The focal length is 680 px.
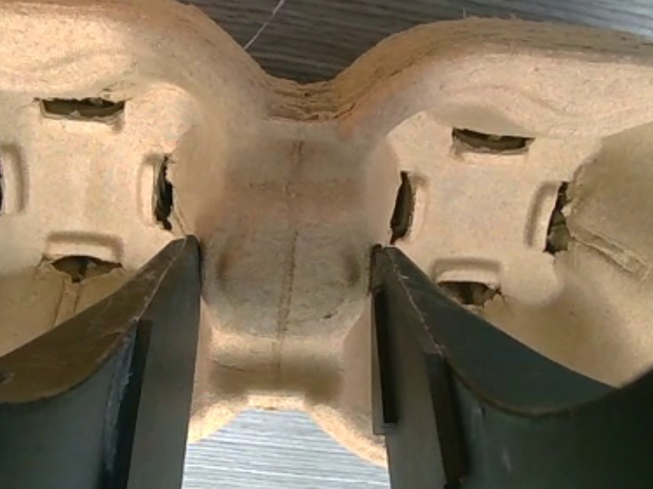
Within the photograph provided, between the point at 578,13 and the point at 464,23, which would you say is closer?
the point at 464,23

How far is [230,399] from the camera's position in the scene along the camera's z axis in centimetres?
15.6

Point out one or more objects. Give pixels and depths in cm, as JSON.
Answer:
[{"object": "cardboard cup carrier", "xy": [289, 207], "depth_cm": 13.7}]

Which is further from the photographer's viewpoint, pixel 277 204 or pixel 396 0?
pixel 396 0

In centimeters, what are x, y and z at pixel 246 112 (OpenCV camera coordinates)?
(-1.5, -2.6, 12.9)

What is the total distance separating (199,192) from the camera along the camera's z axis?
0.147 meters

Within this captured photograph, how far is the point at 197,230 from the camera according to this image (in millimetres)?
146

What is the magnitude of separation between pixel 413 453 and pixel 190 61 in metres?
0.078

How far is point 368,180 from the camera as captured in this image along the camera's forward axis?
13.8 cm

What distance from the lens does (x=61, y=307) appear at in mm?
177

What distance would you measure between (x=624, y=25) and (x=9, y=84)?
16.9cm

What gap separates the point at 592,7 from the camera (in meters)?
0.196

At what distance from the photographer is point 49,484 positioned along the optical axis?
59 millimetres

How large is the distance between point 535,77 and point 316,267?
0.057 m

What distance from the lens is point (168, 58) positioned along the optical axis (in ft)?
0.402

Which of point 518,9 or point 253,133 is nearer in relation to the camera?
point 253,133

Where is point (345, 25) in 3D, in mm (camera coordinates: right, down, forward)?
(5, -63, 191)

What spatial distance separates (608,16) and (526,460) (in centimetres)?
18.2
